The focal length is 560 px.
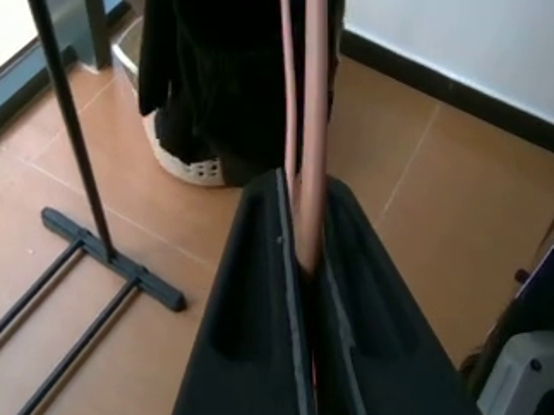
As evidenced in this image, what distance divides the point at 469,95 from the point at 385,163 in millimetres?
336

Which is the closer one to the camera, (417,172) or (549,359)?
(549,359)

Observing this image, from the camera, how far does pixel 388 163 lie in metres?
1.48

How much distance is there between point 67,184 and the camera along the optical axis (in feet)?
4.37

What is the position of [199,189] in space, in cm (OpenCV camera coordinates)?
(-19.1, -4.3, 136.6)

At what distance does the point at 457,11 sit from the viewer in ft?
4.71

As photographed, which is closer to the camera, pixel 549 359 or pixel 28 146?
pixel 549 359

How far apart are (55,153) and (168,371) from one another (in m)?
0.63

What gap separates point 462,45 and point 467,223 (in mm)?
479

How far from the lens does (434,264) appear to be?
132.7 cm

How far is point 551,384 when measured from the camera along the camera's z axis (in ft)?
1.15

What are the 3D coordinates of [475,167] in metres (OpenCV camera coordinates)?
(0.525, -0.106, 1.505)

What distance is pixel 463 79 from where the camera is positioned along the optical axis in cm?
157.3

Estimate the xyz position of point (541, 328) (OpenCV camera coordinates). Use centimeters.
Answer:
(18.2, 8.4, 39.1)

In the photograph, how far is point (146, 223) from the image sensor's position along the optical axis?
1.30 metres

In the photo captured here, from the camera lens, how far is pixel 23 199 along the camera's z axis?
1295 mm

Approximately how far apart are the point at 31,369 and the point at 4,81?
76.3 centimetres

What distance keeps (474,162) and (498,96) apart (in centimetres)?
20.4

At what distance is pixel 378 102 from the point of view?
159.6cm

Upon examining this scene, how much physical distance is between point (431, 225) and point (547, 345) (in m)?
1.04

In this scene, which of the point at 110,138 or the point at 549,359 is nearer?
the point at 549,359
